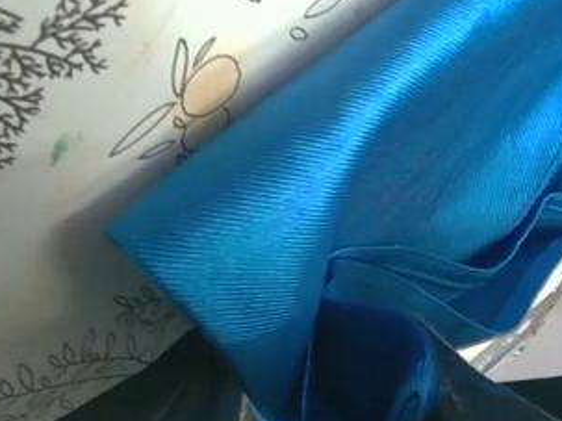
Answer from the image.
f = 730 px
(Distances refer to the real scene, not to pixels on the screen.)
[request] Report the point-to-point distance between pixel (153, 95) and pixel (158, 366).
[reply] approx 1.6 in
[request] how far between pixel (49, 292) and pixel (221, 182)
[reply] Looks like 1.1 in.
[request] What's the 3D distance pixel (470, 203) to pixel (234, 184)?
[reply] Best guess: 4.2 in.
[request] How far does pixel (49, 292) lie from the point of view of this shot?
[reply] That's 4.0 in.
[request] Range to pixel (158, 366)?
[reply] 4.3 in, roughly.
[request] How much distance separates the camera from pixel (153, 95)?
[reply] The depth is 3.6 in.
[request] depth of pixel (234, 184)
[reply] Depth: 4.1 in.
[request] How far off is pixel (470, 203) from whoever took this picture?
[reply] Around 7.6 in.
